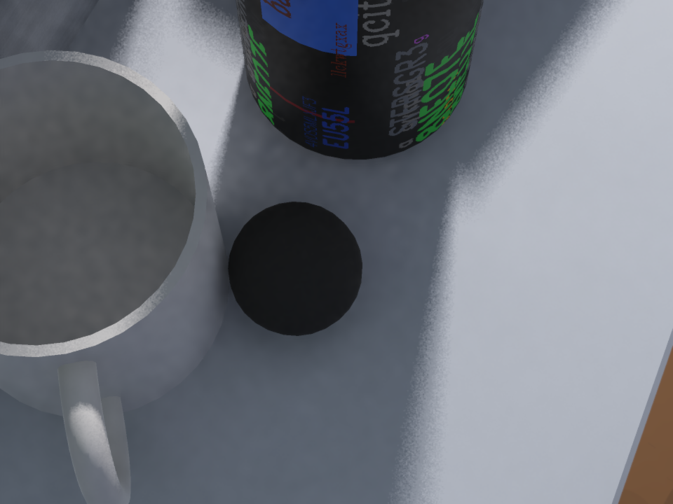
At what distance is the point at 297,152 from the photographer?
1.432 feet

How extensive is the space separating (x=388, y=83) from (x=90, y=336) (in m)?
0.11

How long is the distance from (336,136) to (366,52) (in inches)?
2.28

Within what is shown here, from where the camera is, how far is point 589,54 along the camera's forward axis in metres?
0.45

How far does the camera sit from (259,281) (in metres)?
0.39

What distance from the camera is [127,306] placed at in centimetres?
41.6

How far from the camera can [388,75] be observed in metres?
0.37

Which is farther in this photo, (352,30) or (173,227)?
(173,227)

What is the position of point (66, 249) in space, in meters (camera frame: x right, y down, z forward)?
(-0.084, -0.001, 0.422)

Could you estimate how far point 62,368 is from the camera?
347 millimetres

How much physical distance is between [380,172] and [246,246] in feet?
0.21

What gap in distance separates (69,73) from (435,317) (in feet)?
0.44

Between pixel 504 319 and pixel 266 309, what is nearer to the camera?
pixel 266 309

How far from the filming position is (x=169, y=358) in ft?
1.26

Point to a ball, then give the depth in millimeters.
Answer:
(295, 268), 383 millimeters

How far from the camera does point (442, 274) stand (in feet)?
1.39

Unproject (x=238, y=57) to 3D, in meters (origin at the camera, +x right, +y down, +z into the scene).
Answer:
(-0.032, -0.064, 0.447)

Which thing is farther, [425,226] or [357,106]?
[425,226]
